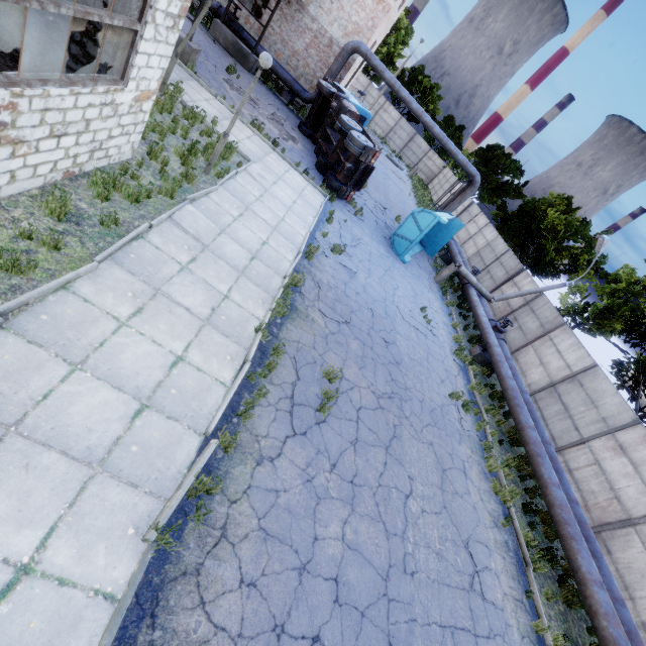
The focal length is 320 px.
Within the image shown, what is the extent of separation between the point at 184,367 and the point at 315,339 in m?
3.56

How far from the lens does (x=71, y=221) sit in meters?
5.66

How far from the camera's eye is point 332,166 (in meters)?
16.7

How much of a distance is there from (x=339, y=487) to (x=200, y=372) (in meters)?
3.33

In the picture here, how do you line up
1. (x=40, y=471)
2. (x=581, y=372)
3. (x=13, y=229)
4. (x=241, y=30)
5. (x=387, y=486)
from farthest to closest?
(x=241, y=30) > (x=581, y=372) > (x=387, y=486) > (x=13, y=229) > (x=40, y=471)

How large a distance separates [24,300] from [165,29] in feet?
17.5

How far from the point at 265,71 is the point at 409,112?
36168 millimetres

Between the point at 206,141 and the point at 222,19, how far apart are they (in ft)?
45.7

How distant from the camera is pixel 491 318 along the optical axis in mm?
17328

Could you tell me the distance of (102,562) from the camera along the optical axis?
348cm

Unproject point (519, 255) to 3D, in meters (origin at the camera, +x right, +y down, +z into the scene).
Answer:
(15.59, -5.33, 25.66)

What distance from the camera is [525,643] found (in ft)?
22.4

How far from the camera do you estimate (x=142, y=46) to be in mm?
5621

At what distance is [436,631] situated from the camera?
5621mm

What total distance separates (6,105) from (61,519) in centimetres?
513

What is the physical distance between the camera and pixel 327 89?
17562mm

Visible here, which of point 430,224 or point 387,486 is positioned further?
point 430,224

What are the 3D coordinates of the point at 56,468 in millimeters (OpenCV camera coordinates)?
(-3035, 1658, 3672)

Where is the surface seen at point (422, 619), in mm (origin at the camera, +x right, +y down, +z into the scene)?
(1717, 5116, 5578)

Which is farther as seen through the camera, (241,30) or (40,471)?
(241,30)

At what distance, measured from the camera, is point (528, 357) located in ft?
54.1

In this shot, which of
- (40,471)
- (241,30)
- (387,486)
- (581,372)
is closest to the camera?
(40,471)

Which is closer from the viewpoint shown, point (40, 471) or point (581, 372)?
point (40, 471)
